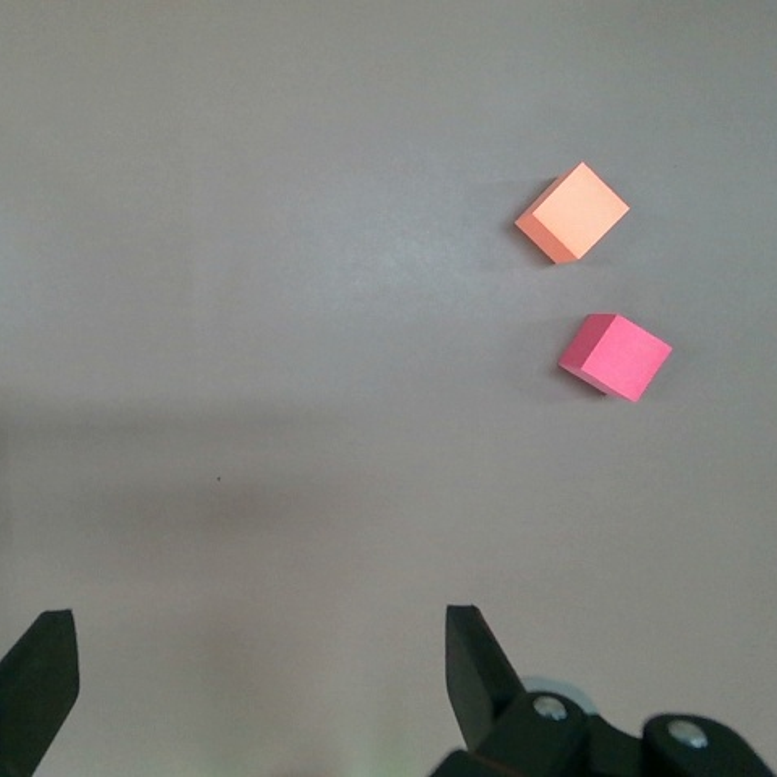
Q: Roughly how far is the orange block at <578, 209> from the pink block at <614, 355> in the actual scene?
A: It's about 13.5 cm.
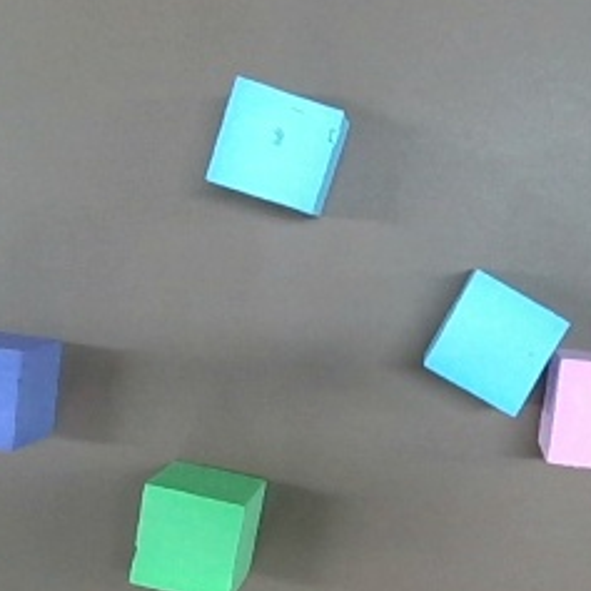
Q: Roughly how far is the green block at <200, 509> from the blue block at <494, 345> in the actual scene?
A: It's about 18.6 cm.
